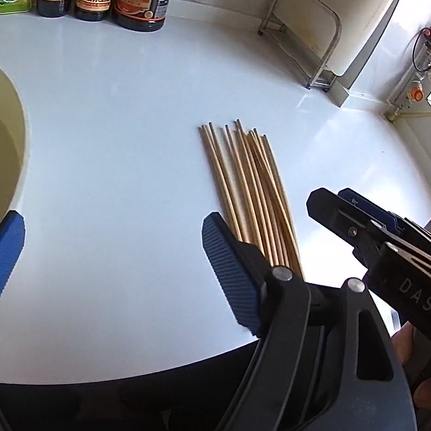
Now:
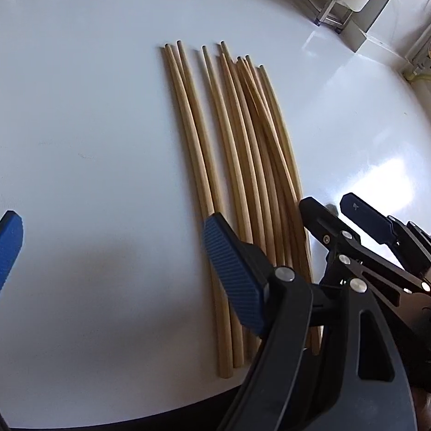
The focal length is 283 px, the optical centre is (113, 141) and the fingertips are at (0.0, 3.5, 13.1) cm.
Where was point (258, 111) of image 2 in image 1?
[264, 172]
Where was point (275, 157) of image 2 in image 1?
[276, 206]
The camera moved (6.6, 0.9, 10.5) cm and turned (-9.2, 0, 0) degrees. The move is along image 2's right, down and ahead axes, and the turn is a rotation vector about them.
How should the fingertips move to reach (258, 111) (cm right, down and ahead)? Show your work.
Match in image 1: (264, 172)
Lens distortion: too large to triangulate
Estimated depth ≈ 19.8 cm
Right of the camera ≈ 11.2 cm
Down from the camera ≈ -2.3 cm
From the fingertips = (right, down, depth) - fingertips = (11.2, -2.3, 19.8) - (0.0, 3.5, 13.1) = (11.2, -5.8, 6.7) cm
Between the fingers? no
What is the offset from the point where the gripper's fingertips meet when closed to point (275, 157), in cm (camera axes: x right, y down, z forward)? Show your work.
Match in image 1: (276, 206)
Lens distortion: too large to triangulate
Estimated depth ≈ 17.5 cm
Right of the camera ≈ 11.3 cm
Down from the camera ≈ 1.1 cm
From the fingertips = (right, down, depth) - fingertips = (11.3, 1.1, 17.5) - (0.0, 3.5, 13.1) = (11.3, -2.4, 4.4) cm
Between the fingers? no
